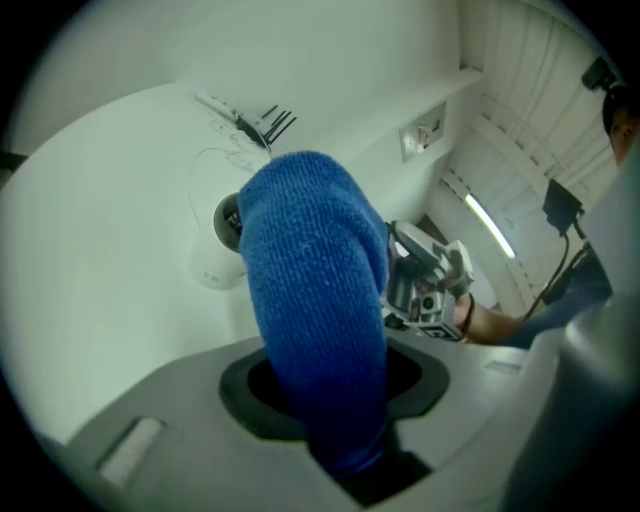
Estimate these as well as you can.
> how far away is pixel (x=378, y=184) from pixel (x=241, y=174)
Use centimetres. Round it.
139 cm
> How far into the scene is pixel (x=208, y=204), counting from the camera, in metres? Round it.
0.20 m
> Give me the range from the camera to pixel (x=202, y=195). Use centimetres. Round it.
19 cm
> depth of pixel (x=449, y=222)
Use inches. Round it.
114 in
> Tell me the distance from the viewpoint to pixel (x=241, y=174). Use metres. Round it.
0.33 m
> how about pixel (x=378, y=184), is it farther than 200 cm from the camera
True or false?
false
